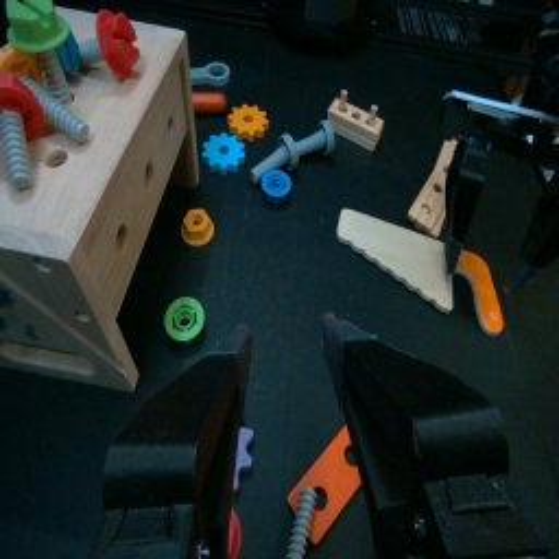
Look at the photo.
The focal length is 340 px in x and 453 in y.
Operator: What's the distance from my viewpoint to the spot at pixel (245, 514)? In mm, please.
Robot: 206 mm
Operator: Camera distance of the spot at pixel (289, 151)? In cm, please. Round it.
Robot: 33 cm
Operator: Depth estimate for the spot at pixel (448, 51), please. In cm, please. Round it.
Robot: 46 cm
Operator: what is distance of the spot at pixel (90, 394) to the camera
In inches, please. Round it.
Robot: 9 in
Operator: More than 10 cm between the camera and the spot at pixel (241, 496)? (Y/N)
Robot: Y
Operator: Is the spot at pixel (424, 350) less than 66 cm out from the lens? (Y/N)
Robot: Y
